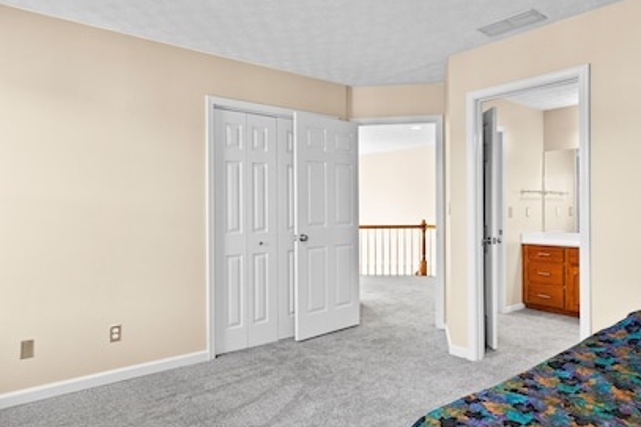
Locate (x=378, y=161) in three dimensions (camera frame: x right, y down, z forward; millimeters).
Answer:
(1363, -1195, 10149)

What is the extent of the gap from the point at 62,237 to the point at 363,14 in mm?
2476

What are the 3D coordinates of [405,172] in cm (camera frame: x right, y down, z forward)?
(190, -90, 973)

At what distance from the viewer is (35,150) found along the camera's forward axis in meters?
2.94

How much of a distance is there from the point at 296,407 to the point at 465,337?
156 cm

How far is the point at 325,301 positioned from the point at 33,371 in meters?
2.35

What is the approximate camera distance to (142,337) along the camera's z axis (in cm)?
337

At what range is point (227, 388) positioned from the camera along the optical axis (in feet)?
10.1

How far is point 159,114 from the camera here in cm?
344

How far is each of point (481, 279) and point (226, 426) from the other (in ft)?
7.12

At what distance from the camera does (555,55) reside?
9.61 ft

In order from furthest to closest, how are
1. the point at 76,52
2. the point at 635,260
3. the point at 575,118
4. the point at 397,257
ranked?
the point at 397,257, the point at 575,118, the point at 76,52, the point at 635,260

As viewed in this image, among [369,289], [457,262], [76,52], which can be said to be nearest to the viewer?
[76,52]

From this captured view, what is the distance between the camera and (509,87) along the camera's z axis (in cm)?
320

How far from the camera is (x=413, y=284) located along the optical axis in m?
6.94

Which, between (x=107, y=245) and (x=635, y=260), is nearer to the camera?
(x=635, y=260)

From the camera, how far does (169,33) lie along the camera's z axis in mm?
3235

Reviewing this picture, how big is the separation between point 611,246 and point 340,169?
2487 mm

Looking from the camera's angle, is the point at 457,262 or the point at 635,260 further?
the point at 457,262

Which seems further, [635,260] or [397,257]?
[397,257]

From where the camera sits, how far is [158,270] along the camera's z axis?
136 inches

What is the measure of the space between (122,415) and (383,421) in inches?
60.8

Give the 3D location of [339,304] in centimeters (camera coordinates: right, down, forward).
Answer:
(20, 91, 446)
